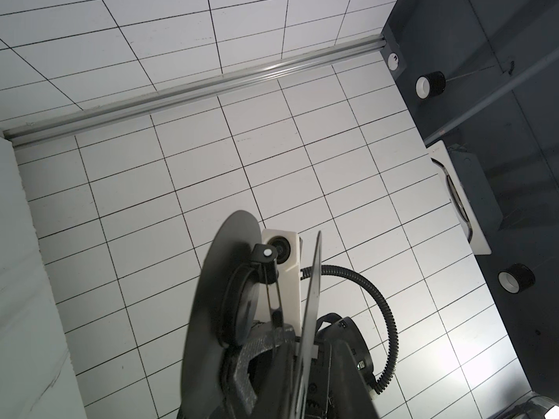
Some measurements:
[request] Find the distance between the spot at pixel (208, 107) and the camera. I need it in centimeters. Tell me briefly.
[reply] The distance between the lens and the spot at pixel (208, 107) is 69.2 centimetres.
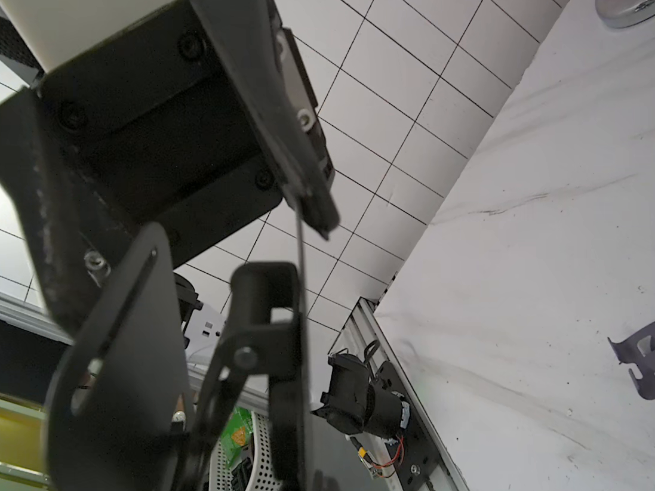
[request] Find the distance between the spot at pixel (619, 324) and the camera. I need it in centimeters. Tell me briefly.
[reply] The distance between the lens and the spot at pixel (619, 324) is 38.6 centimetres.
